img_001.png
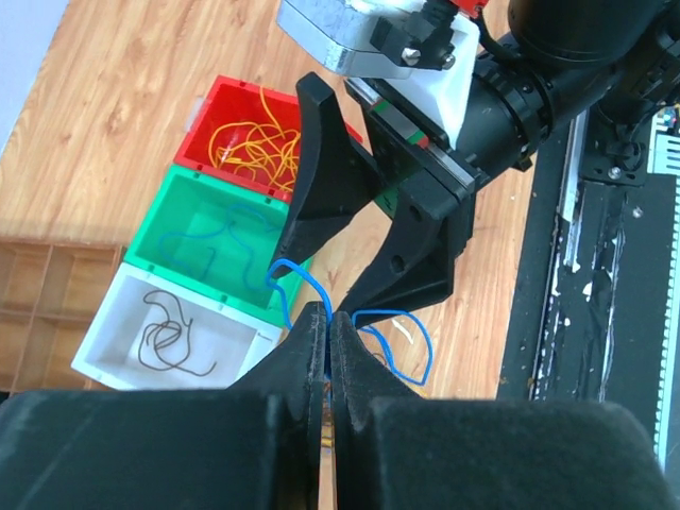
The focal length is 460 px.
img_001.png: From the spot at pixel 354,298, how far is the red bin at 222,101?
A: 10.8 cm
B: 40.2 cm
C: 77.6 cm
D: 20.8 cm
B
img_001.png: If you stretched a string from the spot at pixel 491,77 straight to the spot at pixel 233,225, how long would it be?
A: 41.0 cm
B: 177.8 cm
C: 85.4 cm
A
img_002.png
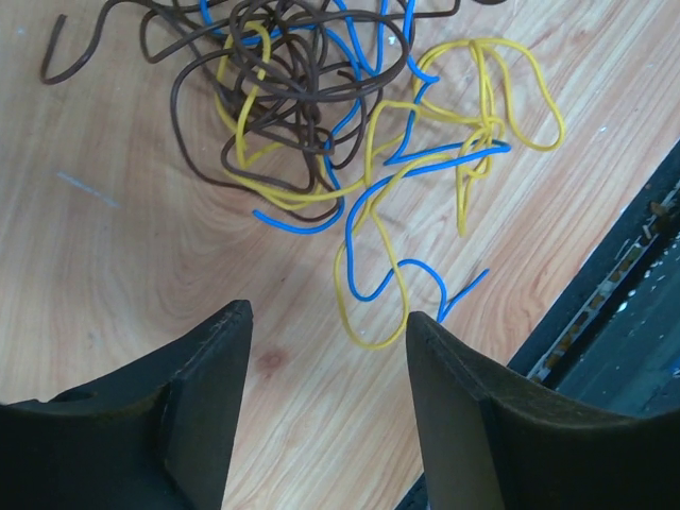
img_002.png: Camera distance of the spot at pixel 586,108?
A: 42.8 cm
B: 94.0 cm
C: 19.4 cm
C
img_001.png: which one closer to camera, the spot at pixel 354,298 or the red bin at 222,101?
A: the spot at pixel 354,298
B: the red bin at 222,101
A
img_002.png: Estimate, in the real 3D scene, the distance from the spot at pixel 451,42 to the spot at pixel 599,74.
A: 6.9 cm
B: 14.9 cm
A
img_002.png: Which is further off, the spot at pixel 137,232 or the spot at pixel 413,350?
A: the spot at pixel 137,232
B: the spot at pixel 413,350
A
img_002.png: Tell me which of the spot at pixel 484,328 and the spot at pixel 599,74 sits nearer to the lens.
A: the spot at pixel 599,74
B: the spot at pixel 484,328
A
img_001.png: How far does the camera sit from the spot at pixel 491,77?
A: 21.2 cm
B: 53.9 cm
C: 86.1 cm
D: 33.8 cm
A
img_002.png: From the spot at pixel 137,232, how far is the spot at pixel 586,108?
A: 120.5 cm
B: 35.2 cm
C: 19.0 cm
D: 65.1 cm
C
